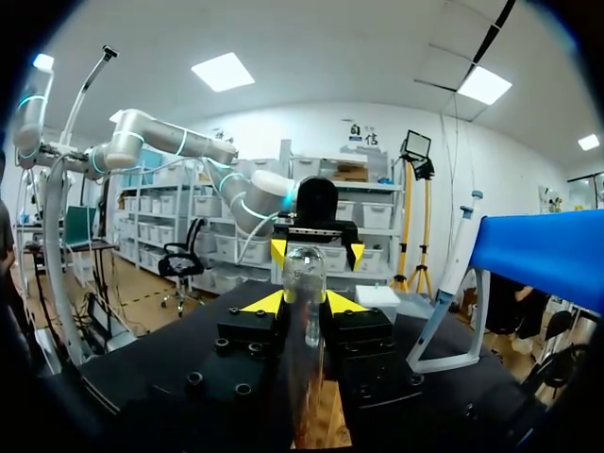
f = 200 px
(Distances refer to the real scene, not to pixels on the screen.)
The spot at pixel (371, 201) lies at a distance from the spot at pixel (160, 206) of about 282 centimetres.
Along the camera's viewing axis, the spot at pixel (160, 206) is 229 centimetres out.
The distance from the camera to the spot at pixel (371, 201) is 219 centimetres.
